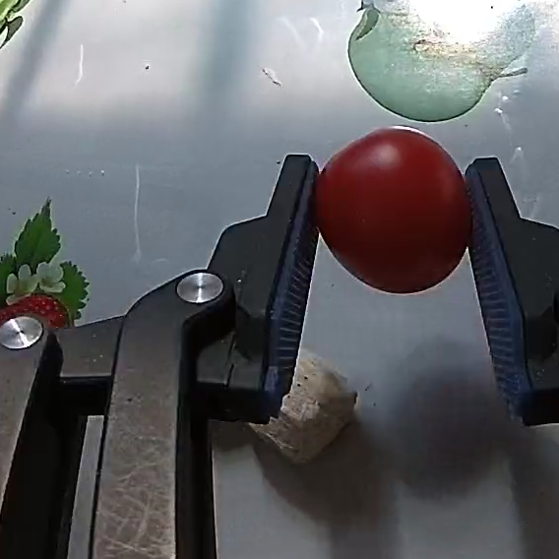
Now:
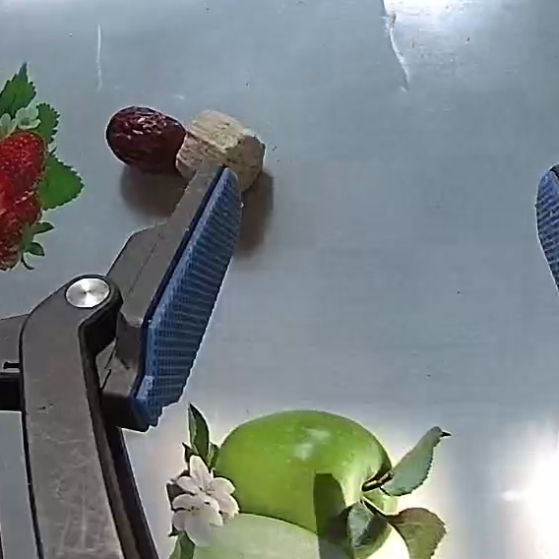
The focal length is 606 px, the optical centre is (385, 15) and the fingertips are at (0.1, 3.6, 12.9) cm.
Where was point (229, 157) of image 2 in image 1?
[310, 427]
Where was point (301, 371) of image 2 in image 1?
out of view
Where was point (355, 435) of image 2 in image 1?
out of view
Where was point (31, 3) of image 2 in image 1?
[58, 117]
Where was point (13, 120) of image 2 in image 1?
[34, 276]
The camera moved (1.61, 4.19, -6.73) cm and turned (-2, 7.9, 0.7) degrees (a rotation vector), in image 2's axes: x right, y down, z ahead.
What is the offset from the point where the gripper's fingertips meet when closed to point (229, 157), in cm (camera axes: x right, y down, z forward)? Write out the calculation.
Match in image 1: (310, 427)
Lens distortion: too large to triangulate
Estimated depth ≈ 17.4 cm
Right of the camera ≈ -4.7 cm
Down from the camera ≈ 4.2 cm
From the fingertips = (right, down, depth) − fingertips = (-4.7, 4.2, 17.4) − (0.1, 3.6, 12.9) = (-4.8, 0.6, 4.5) cm
Between the fingers? no
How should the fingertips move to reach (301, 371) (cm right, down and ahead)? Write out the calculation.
Match in image 1: out of view, so can't triangulate
Estimated depth ≈ 14.9 cm
Right of the camera ≈ -2.4 cm
Down from the camera ≈ 10.1 cm
From the fingertips = (right, down, depth) − fingertips = (-2.4, 10.1, 14.9) − (0.1, 3.6, 12.9) = (-2.5, 6.5, 2.0) cm
Between the fingers? no
